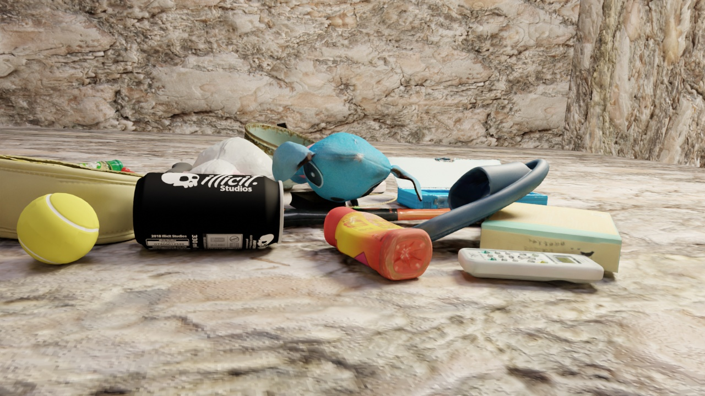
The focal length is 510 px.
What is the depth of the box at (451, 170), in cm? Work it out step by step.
Opposite edges: (397, 196), (547, 196)
True size across the line of sight ≈ 26.7 cm
Size in pixels = 547 - 397 = 150 px
Distance = focal length * true size / size in pixels = 510 * 26.7 / 150 = 90.8 cm
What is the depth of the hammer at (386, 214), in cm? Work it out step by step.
Opposite edges: (284, 214), (442, 214)
True size across the line of sight ≈ 22.1 cm
Size in pixels = 442 - 284 = 158 px
Distance = focal length * true size / size in pixels = 510 * 22.1 / 158 = 71.3 cm
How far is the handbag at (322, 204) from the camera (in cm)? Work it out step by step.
Opposite edges: (291, 200), (395, 200)
True size across the line of sight ≈ 16.4 cm
Size in pixels = 395 - 291 = 104 px
Distance = focal length * true size / size in pixels = 510 * 16.4 / 104 = 80.4 cm
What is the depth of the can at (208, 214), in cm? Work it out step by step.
Opposite edges: (132, 210), (283, 210)
True size across the line of sight ≈ 16.0 cm
Size in pixels = 283 - 132 = 151 px
Distance = focal length * true size / size in pixels = 510 * 16.0 / 151 = 54.0 cm
